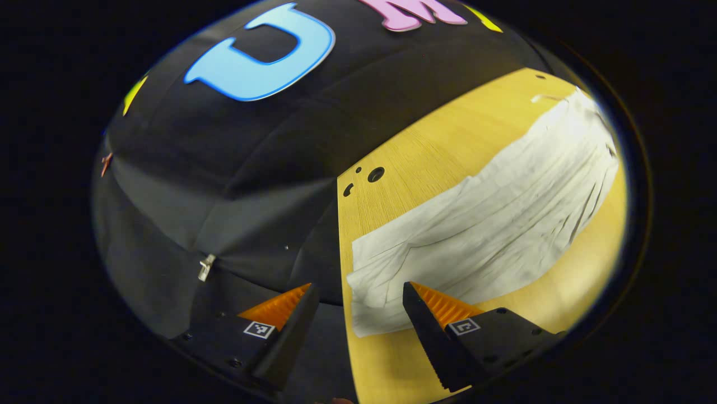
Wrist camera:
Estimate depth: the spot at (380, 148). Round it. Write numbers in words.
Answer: Fifty-four centimetres.
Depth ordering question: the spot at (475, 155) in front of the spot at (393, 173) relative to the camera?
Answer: Yes.
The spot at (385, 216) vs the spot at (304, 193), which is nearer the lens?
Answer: The spot at (385, 216).
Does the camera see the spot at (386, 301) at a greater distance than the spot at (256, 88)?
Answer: No.
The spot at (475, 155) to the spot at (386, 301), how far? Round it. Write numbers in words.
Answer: Thirty-three centimetres.
